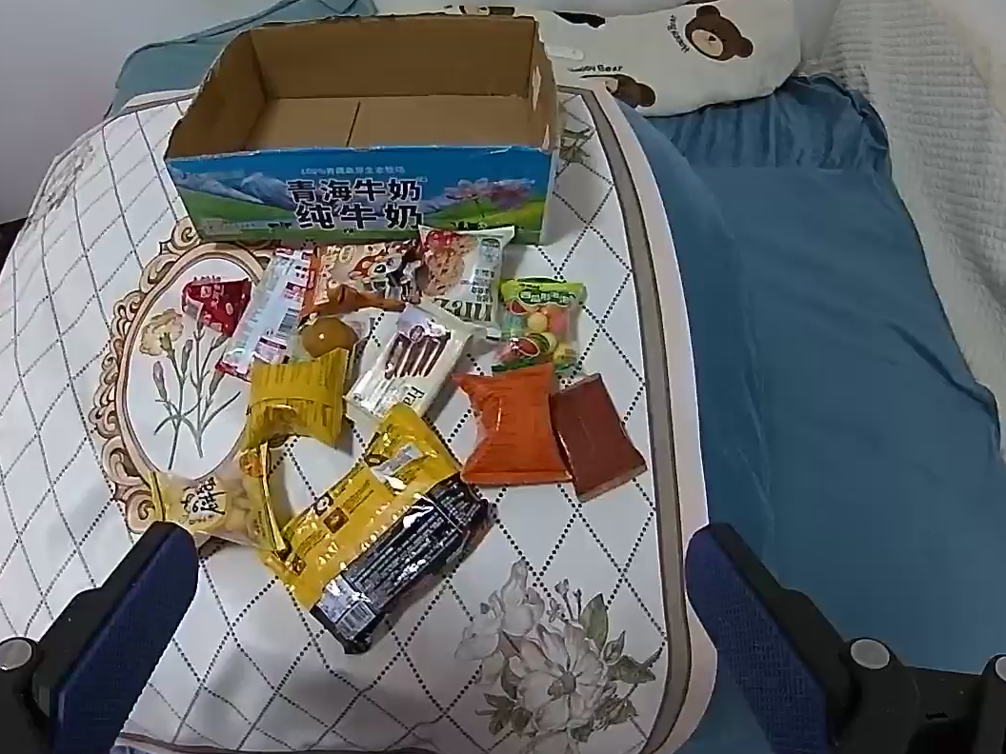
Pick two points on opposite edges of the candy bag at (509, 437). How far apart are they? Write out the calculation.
Physical size ~ 8.3 cm
Opposite edges: (499, 374), (517, 483)
Size in the image = sqrt((517 - 499)**2 + (483 - 374)**2) = 110 px
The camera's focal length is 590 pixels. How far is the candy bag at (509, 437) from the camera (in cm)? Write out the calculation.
Distance from the camera = focal length * physical size / size in the image = 590 * 8.3 / 110 = 44.5 cm
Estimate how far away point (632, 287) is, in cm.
48.3
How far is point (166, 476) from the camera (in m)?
0.435
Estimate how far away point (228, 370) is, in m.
0.468
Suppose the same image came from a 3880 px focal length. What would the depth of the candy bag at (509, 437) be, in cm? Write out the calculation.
Distance from the camera = focal length * physical size / size in the image = 3880 * 8.3 / 110 = 292.8 cm
